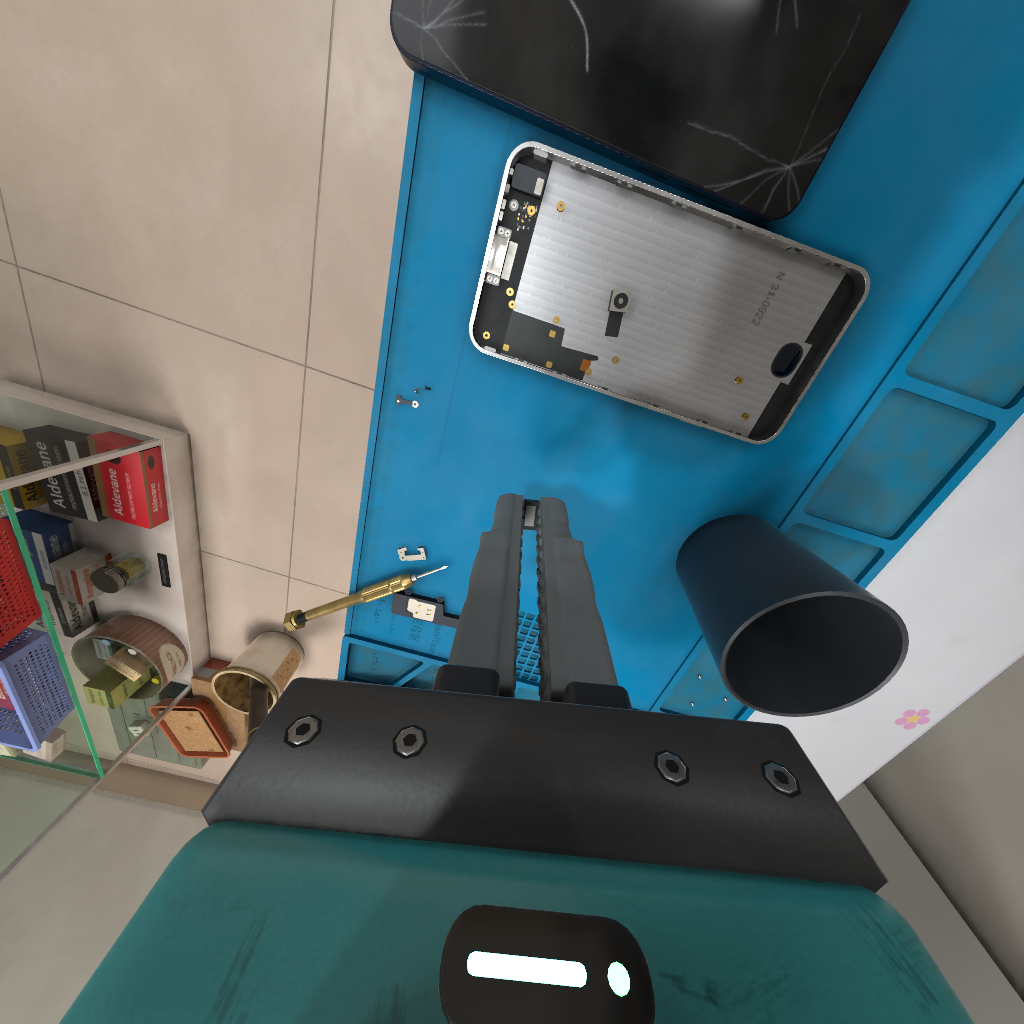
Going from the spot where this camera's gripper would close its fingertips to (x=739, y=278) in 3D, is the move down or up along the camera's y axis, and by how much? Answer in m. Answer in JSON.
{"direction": "up", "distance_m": 0.100}

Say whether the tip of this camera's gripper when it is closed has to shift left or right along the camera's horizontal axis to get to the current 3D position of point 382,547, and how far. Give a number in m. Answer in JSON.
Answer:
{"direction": "left", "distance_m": 0.089}

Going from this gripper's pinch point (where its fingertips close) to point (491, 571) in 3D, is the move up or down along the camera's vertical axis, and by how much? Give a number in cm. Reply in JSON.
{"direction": "down", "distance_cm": 1.7}

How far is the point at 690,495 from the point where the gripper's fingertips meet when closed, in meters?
0.10

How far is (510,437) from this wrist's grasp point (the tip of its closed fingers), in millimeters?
49

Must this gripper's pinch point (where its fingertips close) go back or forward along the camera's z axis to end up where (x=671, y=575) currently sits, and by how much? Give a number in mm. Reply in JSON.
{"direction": "forward", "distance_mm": 58}

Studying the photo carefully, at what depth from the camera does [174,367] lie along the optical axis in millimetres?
831

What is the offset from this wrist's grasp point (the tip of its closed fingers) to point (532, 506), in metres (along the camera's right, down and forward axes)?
(0.001, -0.003, -0.005)

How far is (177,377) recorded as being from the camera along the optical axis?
0.84 meters

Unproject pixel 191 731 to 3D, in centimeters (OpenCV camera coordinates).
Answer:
(-105.5, 72.2, 121.6)

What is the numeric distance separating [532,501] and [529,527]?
0.01 m

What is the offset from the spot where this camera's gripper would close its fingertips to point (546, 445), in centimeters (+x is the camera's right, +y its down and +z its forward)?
(1.0, -3.5, 2.8)

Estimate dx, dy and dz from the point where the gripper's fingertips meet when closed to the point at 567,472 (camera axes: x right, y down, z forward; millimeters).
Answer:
(22, -22, 33)

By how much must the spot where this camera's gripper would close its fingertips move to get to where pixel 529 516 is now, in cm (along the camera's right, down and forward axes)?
(0.0, 0.2, -0.2)

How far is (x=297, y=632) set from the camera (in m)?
1.16

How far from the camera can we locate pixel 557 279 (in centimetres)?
16.3

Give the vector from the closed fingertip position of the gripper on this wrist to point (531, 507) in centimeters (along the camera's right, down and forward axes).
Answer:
(0.0, -0.2, -0.4)

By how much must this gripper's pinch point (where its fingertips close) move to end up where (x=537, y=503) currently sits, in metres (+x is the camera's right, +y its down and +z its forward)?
(0.003, -0.004, -0.005)
